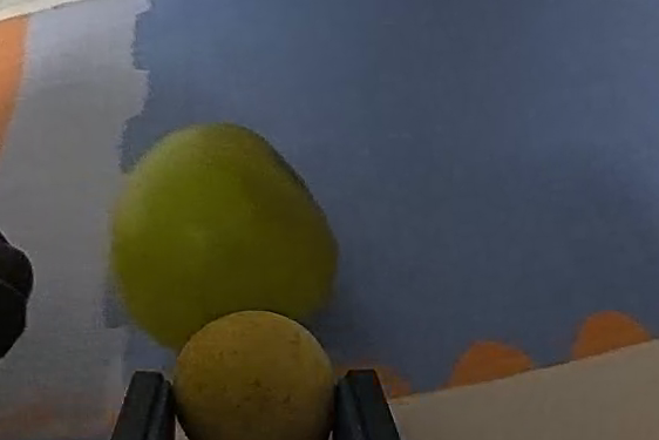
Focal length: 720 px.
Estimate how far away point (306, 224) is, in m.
0.142
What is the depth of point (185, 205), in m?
0.137
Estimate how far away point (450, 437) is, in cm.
13.8
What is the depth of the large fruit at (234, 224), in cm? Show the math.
Actual size ≈ 4.3 cm
Edge pixels: (112, 254), (317, 205)
Size in the image = √((317 - 112)² + (254 - 205)²) = 211 px
Depth = focal length × actual size / size in the image = 720 × 4.3 / 211 = 14.7 cm
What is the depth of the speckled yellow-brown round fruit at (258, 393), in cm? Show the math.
Actual size ≈ 2.5 cm
Edge pixels: (174, 389), (331, 398)
Size in the image = √((331 - 174)² + (398 - 389)²) = 157 px
Depth = focal length × actual size / size in the image = 720 × 2.5 / 157 = 11.5 cm
